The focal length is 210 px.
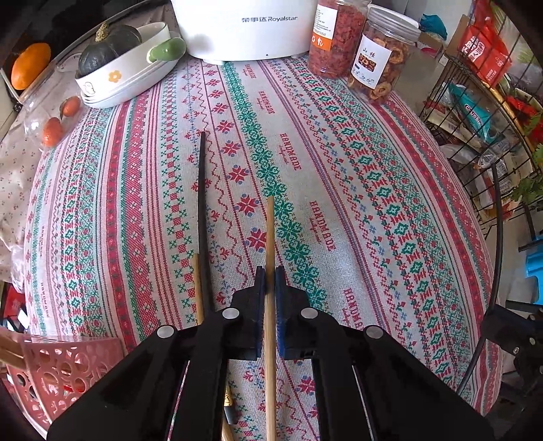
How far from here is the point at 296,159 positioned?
0.174 metres

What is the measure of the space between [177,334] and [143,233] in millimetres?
111

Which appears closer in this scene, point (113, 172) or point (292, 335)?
point (292, 335)

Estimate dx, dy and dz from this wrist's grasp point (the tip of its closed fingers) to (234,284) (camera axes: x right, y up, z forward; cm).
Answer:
(-2.5, -0.8, 0.8)

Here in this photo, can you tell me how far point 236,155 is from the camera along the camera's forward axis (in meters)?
0.173

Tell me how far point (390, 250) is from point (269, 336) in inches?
4.44

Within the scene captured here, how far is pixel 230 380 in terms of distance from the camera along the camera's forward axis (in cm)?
11.4

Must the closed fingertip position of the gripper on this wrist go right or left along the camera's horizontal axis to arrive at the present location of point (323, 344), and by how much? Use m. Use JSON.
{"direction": "right", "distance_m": 0.018}

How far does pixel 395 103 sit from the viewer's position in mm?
211

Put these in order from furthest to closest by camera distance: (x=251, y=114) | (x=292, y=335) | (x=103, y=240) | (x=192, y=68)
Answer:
(x=192, y=68) > (x=251, y=114) > (x=103, y=240) > (x=292, y=335)

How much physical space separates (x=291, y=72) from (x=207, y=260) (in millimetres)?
242

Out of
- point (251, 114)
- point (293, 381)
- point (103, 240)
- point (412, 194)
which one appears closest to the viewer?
point (293, 381)

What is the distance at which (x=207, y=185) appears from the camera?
0.534 feet

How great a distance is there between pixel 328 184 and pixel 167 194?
13.4 cm

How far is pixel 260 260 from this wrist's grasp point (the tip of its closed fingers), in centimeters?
1.8

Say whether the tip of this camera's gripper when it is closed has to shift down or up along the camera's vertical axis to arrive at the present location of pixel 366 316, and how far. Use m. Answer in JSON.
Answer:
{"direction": "down", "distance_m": 0.034}

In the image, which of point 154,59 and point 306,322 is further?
point 154,59

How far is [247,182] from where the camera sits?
16.5 cm

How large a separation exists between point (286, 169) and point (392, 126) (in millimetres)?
146

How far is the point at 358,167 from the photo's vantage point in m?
0.174

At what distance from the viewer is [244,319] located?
7.8 centimetres

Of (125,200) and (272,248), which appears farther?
(125,200)

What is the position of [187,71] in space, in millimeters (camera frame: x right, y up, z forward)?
(-118, 211, 220)

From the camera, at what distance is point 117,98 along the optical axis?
179 mm

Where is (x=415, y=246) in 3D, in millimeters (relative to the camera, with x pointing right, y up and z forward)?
(124, -21, 148)

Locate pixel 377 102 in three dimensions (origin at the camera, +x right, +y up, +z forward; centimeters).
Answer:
(13.4, 15.0, 20.8)
